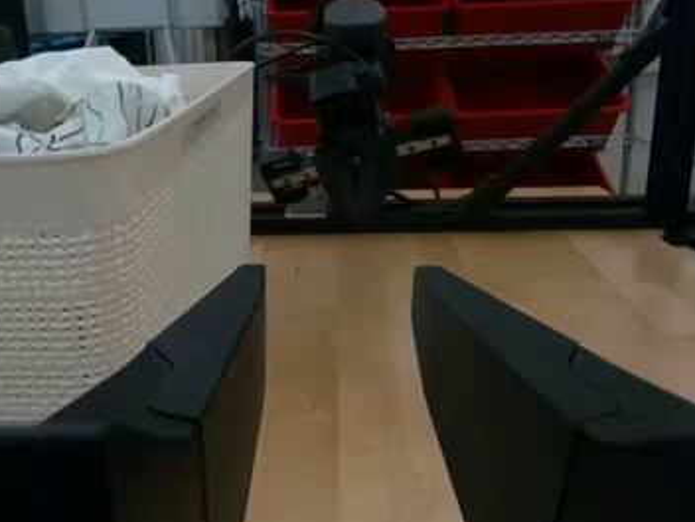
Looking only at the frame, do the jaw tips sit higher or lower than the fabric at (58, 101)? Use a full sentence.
The jaw tips are lower in the frame.
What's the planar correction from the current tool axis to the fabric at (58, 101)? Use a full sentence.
Aligning the claw with the fabric at (58, 101) in the gripper's frame takes 143 millimeters to the left and 24 millimeters down.
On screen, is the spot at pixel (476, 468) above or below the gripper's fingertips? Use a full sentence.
The spot at pixel (476, 468) appears below the gripper's fingertips in the image.
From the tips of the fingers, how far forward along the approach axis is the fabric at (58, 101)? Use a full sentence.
The forward offset of the fabric at (58, 101) from the gripper's fingertips along the gripper's axis is 261 millimeters.
